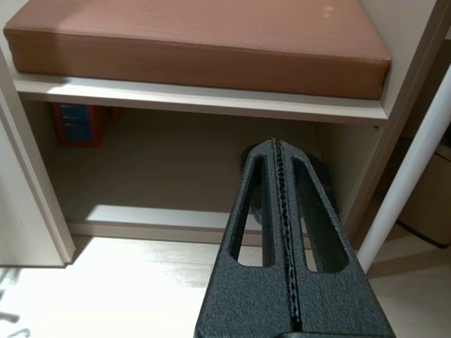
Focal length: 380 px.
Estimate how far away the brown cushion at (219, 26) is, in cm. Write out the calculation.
Real size ≈ 65.5 cm
Endpoints: (19, 11), (379, 38)
Size in pixels = sqrt((379 - 19)^2 + (38 - 11)^2) = 361 px
Distance from the camera = focal length * real size / size in pixels = 380 * 65.5 / 361 = 68.9 cm
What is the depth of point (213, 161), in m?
1.082
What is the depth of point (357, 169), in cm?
81.9
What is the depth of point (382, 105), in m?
0.703
